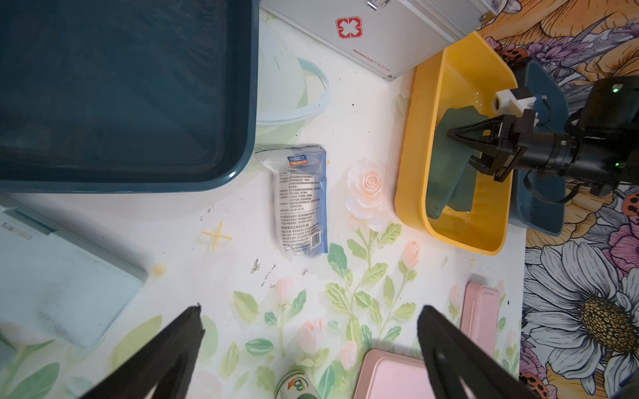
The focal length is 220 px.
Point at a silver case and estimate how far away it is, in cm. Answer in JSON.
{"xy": [397, 34], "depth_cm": 29.5}
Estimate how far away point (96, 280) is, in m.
0.199
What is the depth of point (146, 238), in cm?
23.3
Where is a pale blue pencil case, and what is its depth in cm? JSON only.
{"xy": [62, 287], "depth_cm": 18.9}
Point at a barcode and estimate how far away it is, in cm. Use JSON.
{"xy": [315, 239], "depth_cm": 29.3}
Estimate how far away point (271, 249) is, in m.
0.291
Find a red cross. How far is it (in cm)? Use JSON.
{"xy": [349, 27], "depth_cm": 29.9}
